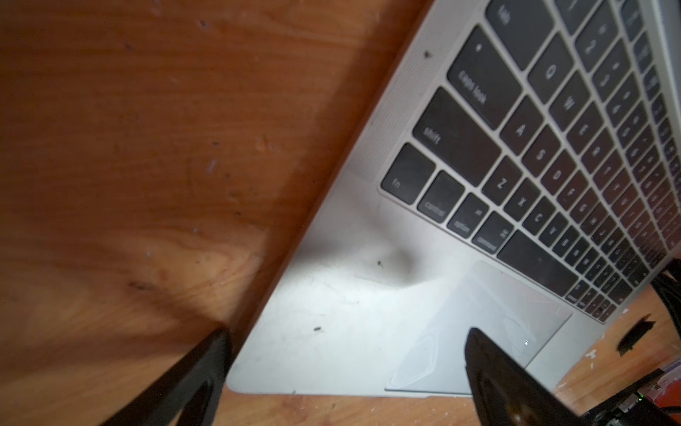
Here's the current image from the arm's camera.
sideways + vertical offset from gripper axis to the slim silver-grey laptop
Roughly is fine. Right 69 mm and up 35 mm
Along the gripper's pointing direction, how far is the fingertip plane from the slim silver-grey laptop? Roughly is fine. Approximately 31 mm
